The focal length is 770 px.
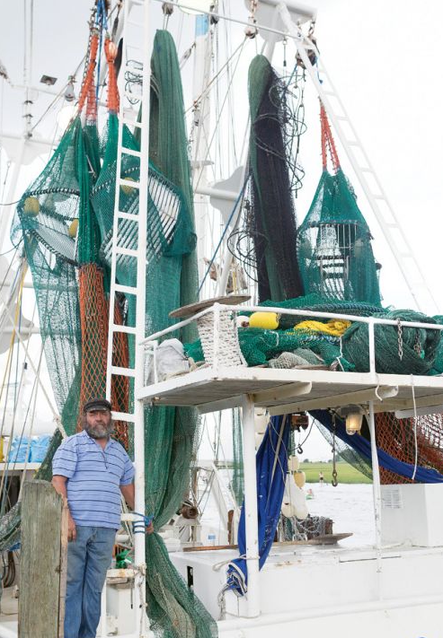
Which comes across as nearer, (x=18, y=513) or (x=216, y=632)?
(x=216, y=632)

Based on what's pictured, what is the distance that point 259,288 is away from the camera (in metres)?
8.05

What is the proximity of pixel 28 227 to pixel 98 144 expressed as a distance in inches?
50.2

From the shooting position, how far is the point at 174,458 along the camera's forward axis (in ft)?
21.4

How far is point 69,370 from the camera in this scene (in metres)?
7.03

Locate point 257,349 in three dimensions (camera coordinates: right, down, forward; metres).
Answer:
(0.27, 0.23, 5.74)

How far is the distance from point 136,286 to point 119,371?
869 mm

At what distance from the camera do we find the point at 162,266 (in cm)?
713

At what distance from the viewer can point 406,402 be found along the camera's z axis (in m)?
7.07

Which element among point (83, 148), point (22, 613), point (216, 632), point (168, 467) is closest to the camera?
point (22, 613)

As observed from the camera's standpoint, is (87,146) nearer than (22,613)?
No

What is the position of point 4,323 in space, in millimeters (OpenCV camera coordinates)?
(-3071, 65, 10886)

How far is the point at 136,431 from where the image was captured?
598cm

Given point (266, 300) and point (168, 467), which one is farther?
point (266, 300)

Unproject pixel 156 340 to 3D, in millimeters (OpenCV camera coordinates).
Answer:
(-549, 184, 6553)

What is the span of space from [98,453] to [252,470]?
1.17m

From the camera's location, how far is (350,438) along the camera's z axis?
7553 millimetres

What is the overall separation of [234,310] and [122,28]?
378 centimetres

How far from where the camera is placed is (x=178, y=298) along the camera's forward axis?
7.27 metres

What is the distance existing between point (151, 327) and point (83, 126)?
254 centimetres

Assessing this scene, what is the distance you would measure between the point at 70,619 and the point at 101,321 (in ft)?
8.80

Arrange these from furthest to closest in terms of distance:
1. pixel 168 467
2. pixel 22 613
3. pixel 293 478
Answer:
pixel 293 478
pixel 168 467
pixel 22 613

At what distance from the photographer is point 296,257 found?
7829mm
